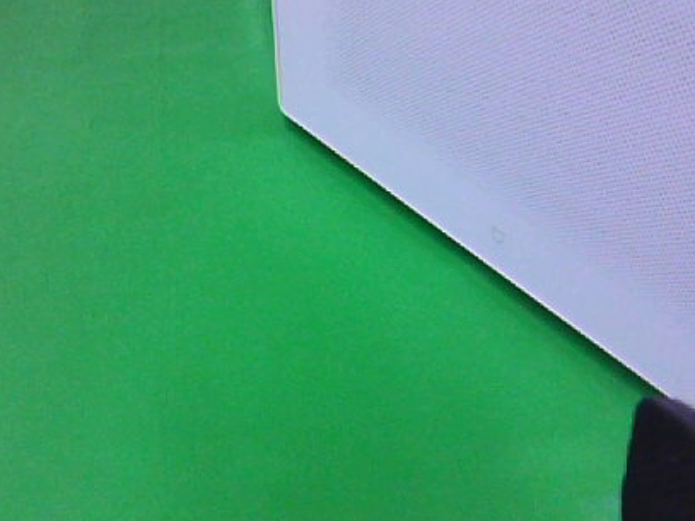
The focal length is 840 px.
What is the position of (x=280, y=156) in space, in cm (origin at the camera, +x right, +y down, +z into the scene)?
(-4.2, -6.6, 53.0)

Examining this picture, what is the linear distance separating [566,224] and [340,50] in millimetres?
152

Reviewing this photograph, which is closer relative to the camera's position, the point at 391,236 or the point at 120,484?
the point at 120,484

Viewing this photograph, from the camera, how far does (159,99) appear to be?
56.4 centimetres

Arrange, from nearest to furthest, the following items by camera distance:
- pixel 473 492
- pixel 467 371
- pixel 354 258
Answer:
1. pixel 473 492
2. pixel 467 371
3. pixel 354 258

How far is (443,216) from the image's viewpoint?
0.466 metres

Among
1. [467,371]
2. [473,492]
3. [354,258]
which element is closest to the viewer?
[473,492]

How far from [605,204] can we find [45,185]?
0.332 metres

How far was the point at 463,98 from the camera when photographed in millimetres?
398

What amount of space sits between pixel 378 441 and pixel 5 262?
0.237m

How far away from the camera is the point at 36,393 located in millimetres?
423

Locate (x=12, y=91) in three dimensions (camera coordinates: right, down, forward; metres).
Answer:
(-0.231, -0.117, 0.570)

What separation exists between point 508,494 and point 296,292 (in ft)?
0.498

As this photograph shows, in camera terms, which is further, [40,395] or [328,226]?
[328,226]

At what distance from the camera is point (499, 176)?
41.2cm

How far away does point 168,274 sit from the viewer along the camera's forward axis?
18.53 inches

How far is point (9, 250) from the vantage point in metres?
0.482

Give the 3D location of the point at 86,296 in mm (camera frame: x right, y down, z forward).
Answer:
(-145, 20, 461)

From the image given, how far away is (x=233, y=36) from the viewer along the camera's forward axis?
608 mm

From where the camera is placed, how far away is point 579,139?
35.8 centimetres

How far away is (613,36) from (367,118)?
174 millimetres

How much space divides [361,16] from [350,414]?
0.198 metres

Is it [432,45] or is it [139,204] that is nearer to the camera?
[432,45]
